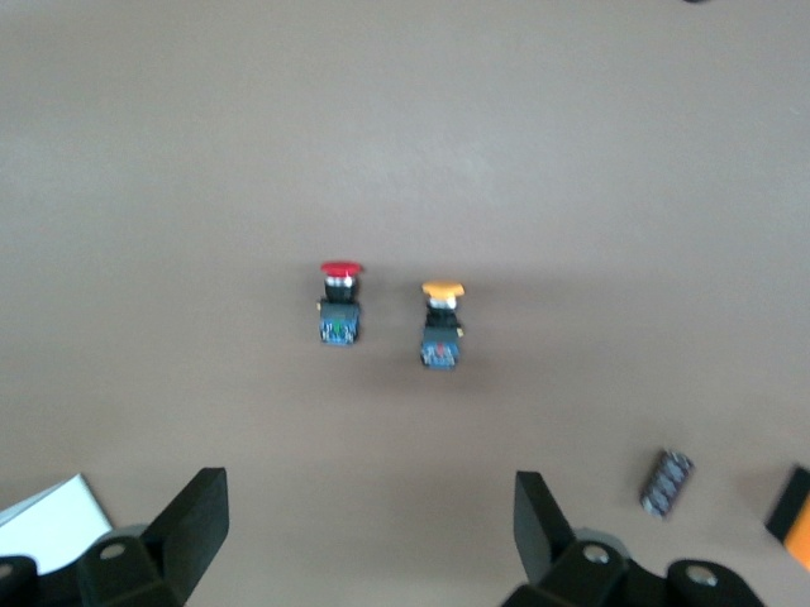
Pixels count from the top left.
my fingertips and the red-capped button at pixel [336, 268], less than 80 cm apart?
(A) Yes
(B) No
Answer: A
